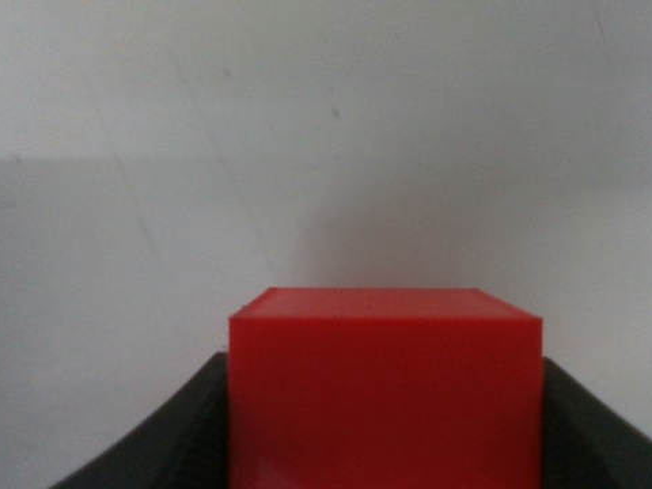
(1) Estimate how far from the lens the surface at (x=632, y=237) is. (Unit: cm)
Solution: 15.7 centimetres
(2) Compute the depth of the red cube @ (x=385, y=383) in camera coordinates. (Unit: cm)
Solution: 10.6 centimetres
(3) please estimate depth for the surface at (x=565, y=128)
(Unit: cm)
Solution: 15.9 centimetres
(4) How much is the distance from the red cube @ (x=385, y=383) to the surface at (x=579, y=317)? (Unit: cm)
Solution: 7.4 centimetres
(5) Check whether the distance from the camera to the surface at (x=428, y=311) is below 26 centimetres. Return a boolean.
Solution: true
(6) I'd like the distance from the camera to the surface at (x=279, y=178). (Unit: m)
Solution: 0.154 metres
